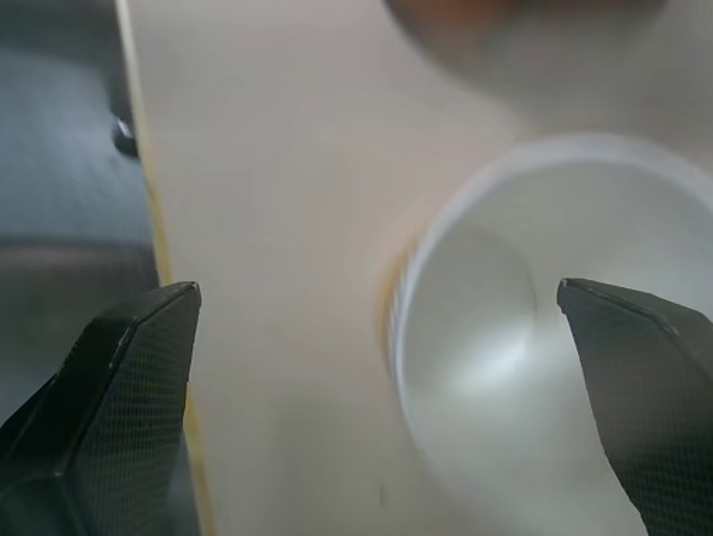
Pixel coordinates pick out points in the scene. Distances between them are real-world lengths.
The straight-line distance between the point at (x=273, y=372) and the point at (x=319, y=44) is 11 cm.
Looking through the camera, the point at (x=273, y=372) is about 18 cm away.
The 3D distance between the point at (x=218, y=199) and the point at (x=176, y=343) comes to 10 cm.
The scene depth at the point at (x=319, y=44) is 18 cm.
